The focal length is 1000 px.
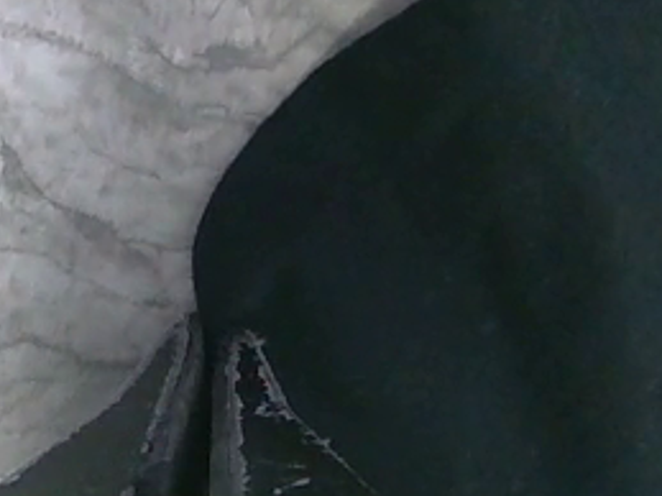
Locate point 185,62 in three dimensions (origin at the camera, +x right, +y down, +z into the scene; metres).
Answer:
(-0.020, -0.026, 0.137)

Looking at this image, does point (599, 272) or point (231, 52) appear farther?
point (599, 272)

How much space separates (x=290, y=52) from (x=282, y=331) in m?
0.043

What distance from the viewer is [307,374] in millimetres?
157

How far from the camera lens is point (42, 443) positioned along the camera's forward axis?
0.499ft

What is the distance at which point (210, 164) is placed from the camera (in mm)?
143

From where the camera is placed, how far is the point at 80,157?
0.138 m

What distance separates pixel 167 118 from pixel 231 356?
36 millimetres

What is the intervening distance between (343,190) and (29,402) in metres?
0.057

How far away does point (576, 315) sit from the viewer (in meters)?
0.165

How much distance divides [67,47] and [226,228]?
0.035 m

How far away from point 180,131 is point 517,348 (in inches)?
2.59

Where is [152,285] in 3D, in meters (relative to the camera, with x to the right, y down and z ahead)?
(-0.027, 0.005, 0.147)

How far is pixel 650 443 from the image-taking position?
176 millimetres

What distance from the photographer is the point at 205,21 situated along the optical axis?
0.136 metres

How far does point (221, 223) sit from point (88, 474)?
0.064 metres

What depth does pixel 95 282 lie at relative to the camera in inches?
5.71

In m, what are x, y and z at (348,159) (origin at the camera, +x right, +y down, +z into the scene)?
(0.002, -0.013, 0.149)

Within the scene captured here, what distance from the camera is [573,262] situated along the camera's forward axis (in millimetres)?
161
